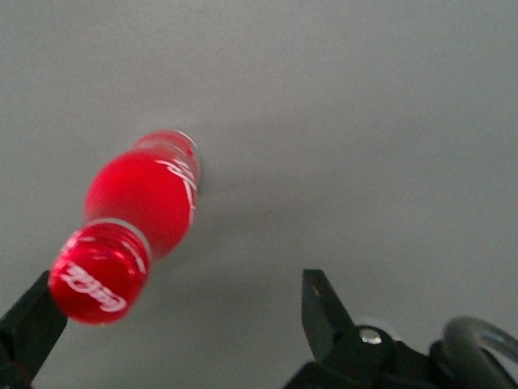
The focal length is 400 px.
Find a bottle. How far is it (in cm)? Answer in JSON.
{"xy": [141, 196], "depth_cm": 14.9}
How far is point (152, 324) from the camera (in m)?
0.310
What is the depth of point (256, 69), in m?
0.287
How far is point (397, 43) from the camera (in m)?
0.281
